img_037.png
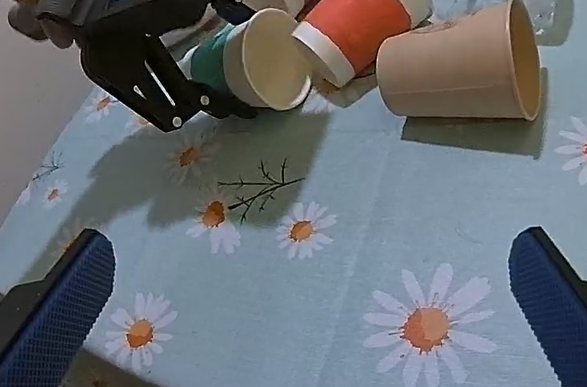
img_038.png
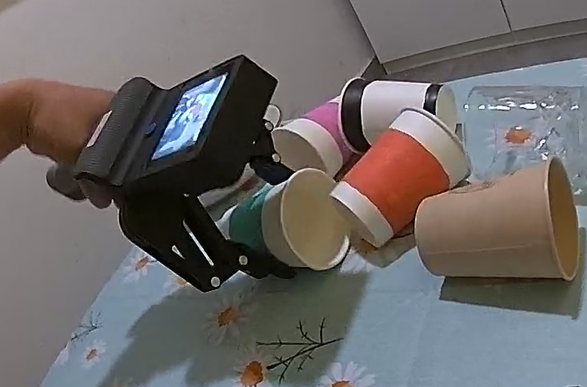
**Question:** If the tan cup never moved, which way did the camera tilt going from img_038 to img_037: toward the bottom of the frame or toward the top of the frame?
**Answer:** toward the bottom of the frame

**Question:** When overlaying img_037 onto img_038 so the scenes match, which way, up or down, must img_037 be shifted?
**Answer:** down

